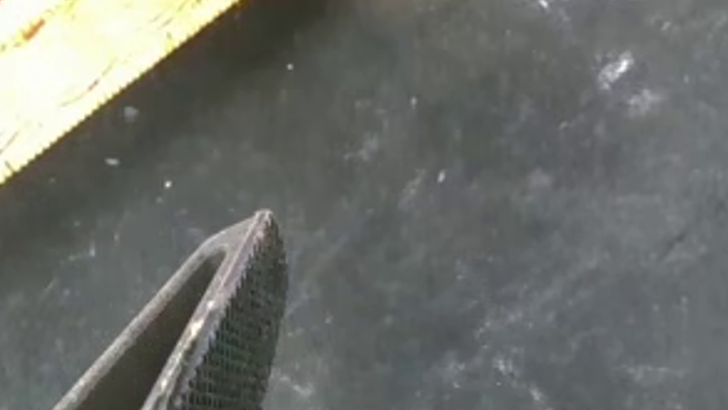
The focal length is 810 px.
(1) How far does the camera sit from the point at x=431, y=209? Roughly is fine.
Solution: 27 cm.
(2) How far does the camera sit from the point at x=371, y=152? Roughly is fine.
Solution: 28 cm.
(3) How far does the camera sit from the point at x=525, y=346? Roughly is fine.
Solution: 26 cm.
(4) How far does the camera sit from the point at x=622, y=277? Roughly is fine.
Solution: 26 cm.
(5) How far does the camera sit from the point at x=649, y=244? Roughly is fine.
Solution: 27 cm.
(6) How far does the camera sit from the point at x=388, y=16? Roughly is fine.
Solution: 29 cm.
